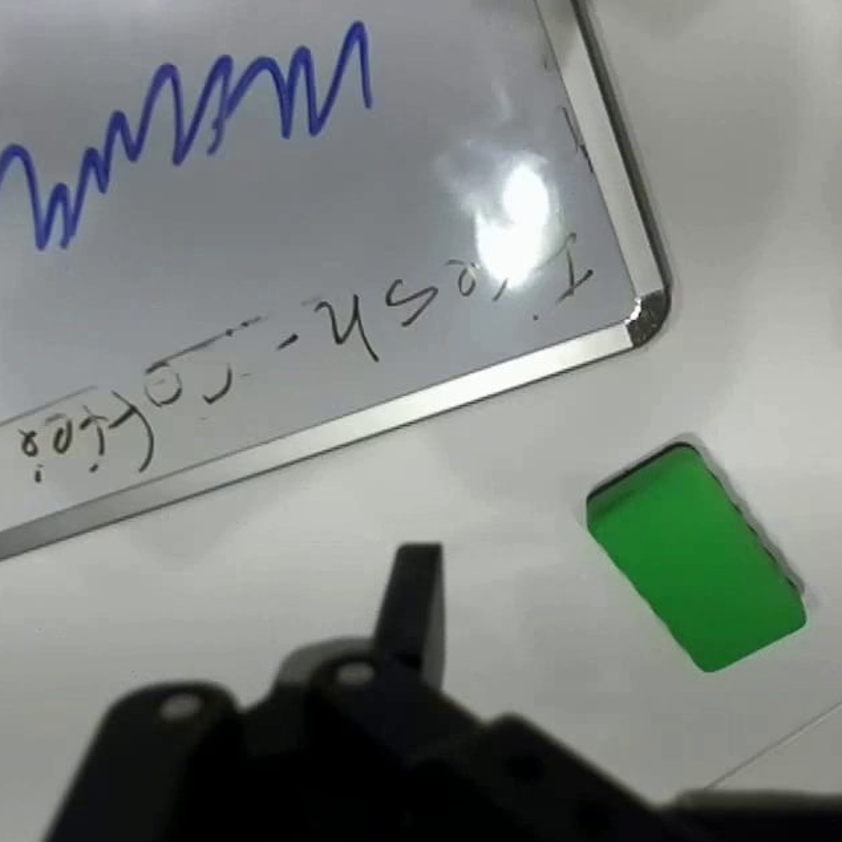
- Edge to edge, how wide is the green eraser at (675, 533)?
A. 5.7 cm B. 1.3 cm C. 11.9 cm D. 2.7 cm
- A
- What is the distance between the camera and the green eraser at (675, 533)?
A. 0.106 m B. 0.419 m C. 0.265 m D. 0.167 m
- B
